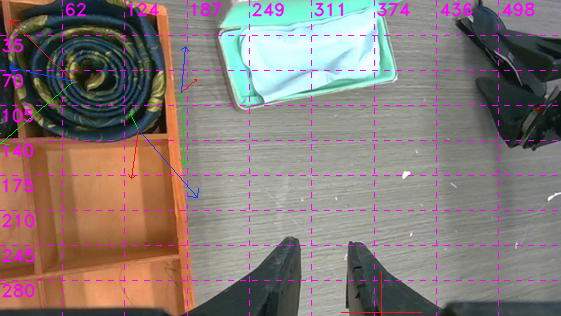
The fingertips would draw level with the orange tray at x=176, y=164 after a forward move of 4 inches.
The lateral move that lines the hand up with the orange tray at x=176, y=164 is 4 inches to the left.
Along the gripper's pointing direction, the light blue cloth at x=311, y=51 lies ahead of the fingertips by 10 inches.
